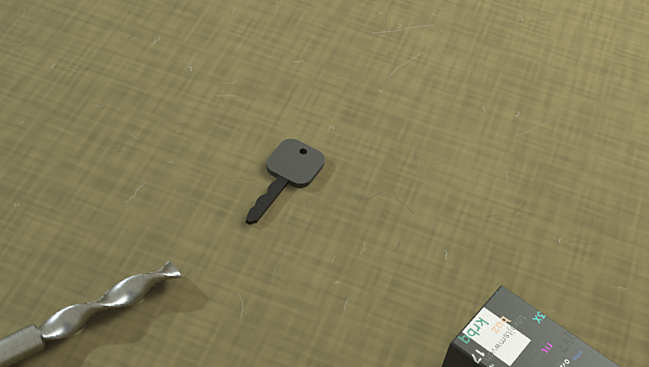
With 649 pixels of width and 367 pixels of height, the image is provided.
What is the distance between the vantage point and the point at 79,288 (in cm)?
47.6

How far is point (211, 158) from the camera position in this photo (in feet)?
1.74

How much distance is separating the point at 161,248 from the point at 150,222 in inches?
0.61

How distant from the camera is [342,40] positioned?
0.59m

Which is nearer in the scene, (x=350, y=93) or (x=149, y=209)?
(x=149, y=209)

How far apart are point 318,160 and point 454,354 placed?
0.14 meters

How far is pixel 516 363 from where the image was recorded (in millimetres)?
422

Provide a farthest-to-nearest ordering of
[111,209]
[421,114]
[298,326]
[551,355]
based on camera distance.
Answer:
1. [421,114]
2. [111,209]
3. [298,326]
4. [551,355]

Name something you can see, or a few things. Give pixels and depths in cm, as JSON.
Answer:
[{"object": "key", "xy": [287, 173], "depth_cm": 52.4}]

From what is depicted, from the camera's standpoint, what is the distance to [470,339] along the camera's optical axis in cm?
42.7

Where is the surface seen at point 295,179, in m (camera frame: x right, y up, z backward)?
(-0.014, 0.002, -0.522)

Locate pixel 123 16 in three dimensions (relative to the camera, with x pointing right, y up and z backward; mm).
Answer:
(-111, 93, -589)

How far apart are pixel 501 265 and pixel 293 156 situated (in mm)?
116

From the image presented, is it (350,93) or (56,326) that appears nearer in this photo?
(56,326)

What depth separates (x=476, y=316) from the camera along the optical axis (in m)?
0.43

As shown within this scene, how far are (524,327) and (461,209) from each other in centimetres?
10.4

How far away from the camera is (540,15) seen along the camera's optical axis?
0.62 metres

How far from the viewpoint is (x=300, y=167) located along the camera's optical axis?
52.7 centimetres
